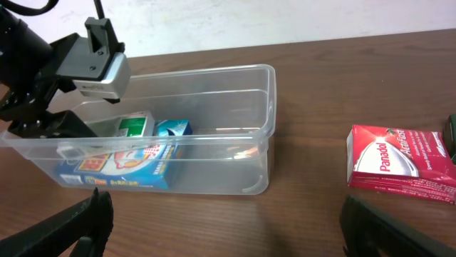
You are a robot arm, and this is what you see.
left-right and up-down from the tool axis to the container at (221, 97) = 8 millimetres left, 22 millimetres down
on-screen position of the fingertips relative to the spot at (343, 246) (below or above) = above
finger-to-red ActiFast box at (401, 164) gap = 206 millimetres
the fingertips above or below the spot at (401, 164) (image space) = below
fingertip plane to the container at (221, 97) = 232 millimetres
